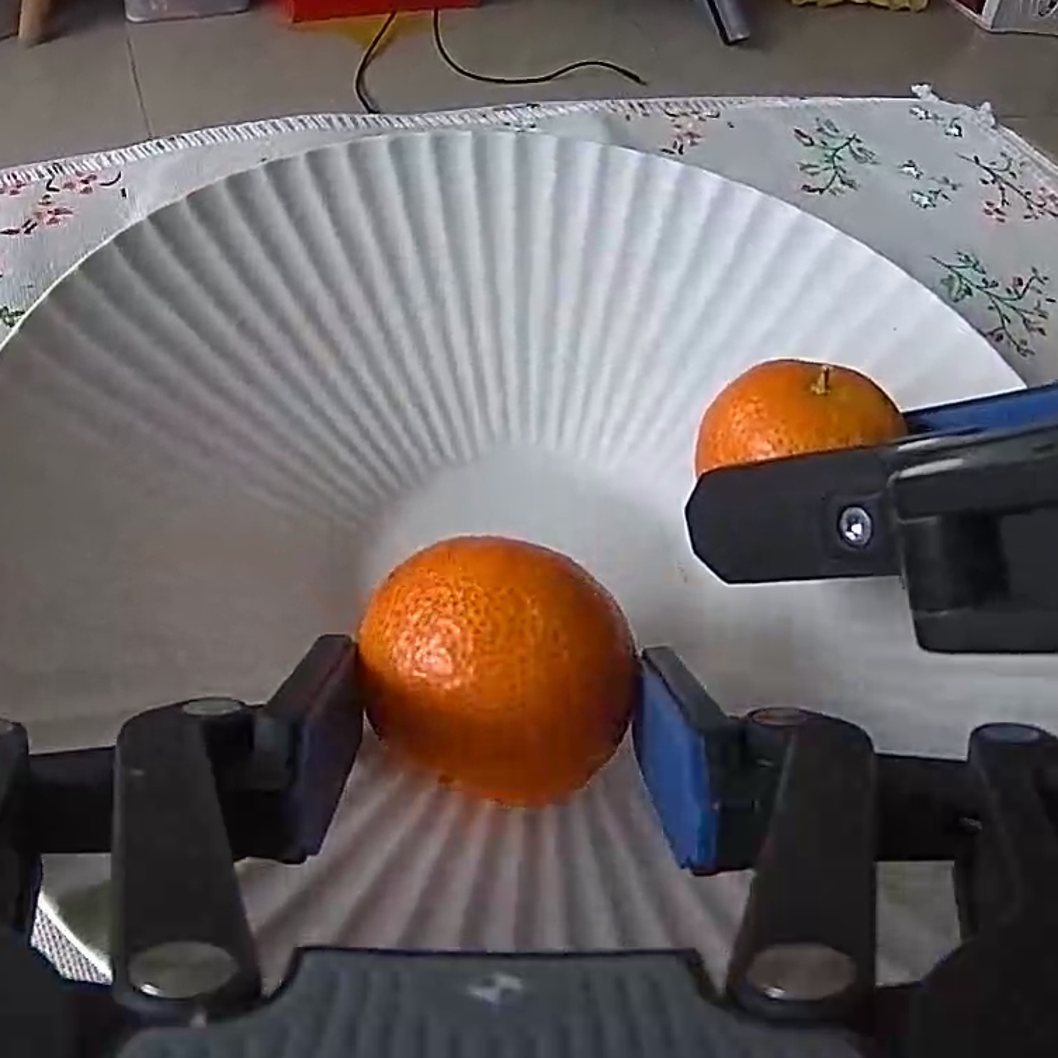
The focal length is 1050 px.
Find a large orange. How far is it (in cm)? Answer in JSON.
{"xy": [499, 658], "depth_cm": 13.8}
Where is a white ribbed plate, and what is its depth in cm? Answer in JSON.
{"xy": [335, 360], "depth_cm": 21.7}
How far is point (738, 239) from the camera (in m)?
0.24
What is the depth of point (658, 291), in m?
0.24
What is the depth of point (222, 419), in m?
0.20
